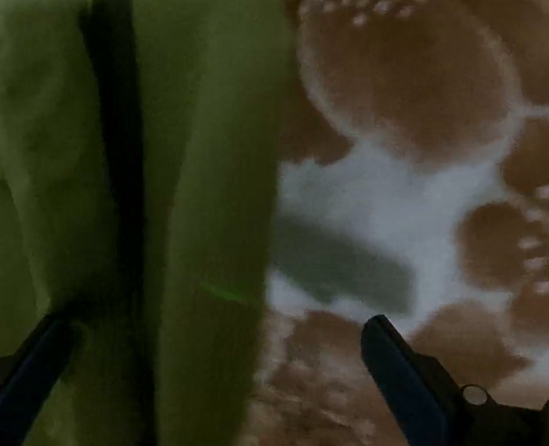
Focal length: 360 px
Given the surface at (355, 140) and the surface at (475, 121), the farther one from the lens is the surface at (355, 140).
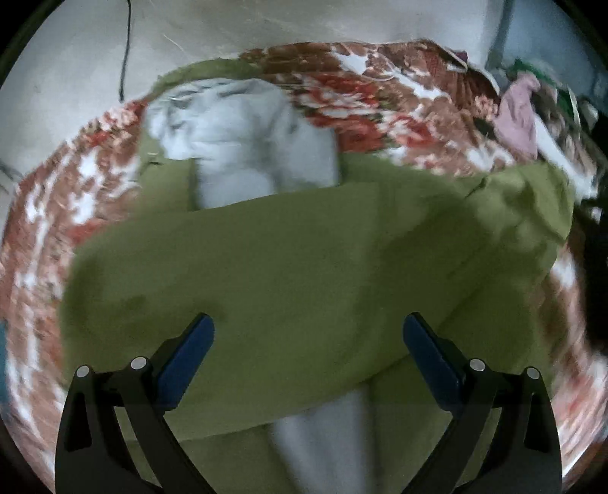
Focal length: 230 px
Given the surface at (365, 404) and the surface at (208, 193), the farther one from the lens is the surface at (208, 193).
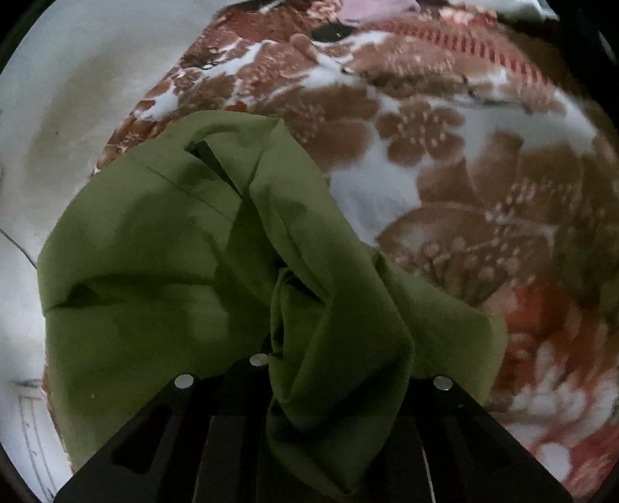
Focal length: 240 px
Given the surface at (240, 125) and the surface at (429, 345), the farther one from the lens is the surface at (240, 125).
